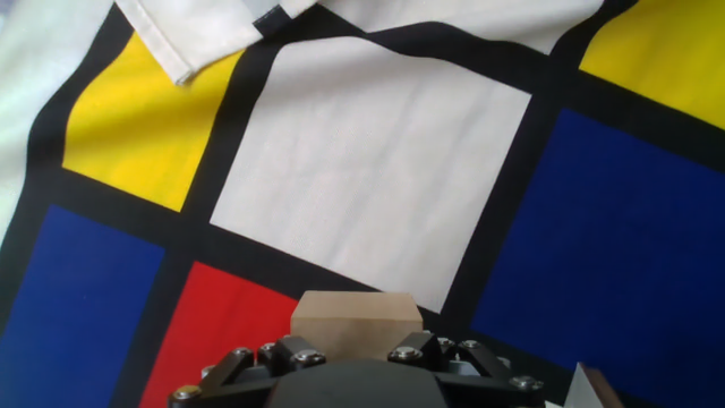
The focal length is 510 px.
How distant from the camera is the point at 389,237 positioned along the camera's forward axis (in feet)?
1.121

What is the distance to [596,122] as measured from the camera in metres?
0.336

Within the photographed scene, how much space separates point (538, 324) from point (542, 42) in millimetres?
186

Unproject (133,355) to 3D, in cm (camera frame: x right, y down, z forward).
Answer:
(-15.7, 10.5, 34.6)

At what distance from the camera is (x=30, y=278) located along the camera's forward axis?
344mm

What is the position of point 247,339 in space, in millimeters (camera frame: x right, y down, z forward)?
(-80, 94, 346)

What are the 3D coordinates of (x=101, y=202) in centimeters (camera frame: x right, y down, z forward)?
(-17.5, 0.2, 34.1)

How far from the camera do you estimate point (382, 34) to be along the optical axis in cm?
33.0

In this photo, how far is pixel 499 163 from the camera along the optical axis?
1.110 ft

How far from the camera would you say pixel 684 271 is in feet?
1.119

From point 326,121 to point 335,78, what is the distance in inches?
1.11

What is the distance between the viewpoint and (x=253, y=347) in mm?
345

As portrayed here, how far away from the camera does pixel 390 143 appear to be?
1.109ft

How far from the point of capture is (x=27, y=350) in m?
0.346

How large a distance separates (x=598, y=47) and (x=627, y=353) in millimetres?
203

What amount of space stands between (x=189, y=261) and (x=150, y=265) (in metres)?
0.027

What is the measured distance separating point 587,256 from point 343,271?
0.162 m

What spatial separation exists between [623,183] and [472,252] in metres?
0.108
